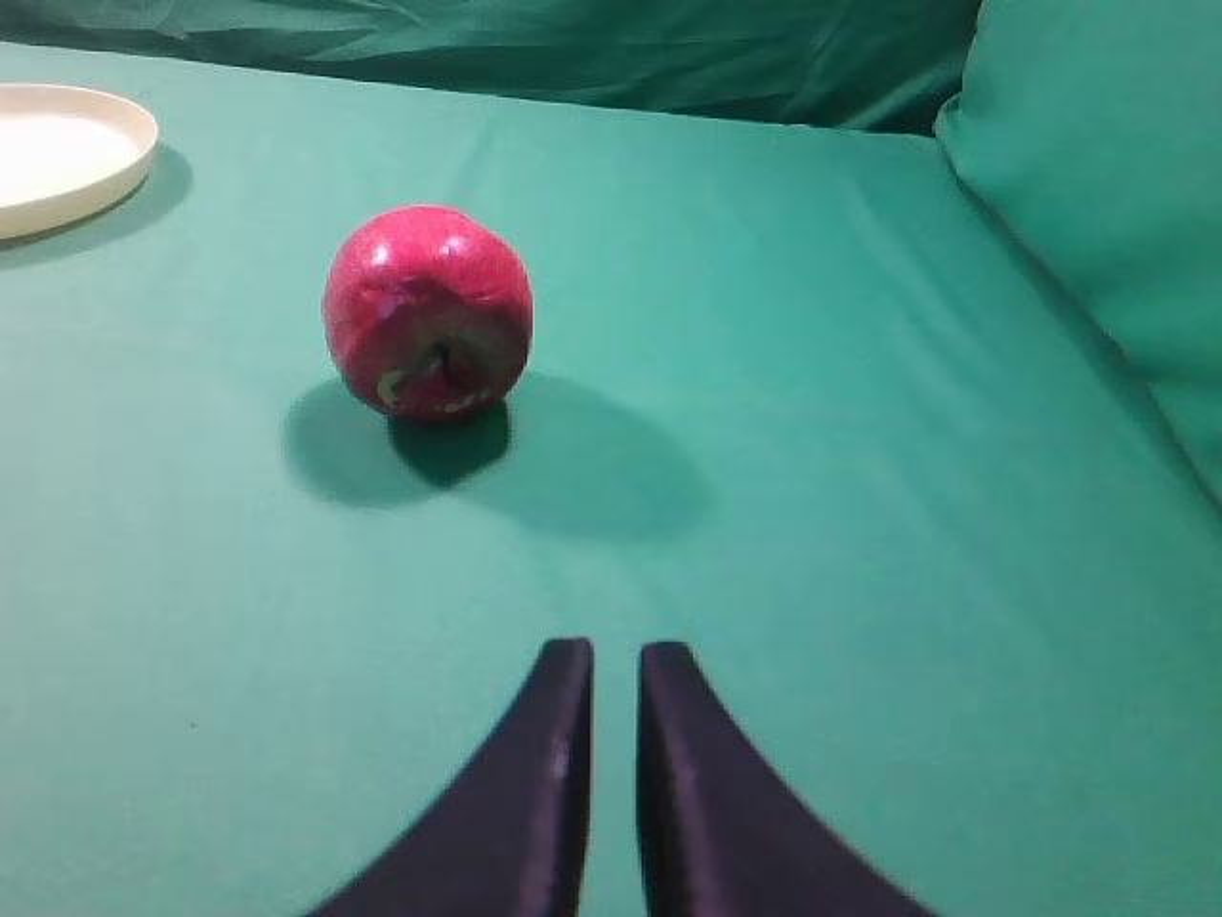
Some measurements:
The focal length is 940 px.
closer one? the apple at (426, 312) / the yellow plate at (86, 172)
The apple
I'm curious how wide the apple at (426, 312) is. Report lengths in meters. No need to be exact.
0.07 meters
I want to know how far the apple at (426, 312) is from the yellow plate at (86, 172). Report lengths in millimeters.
307 millimeters
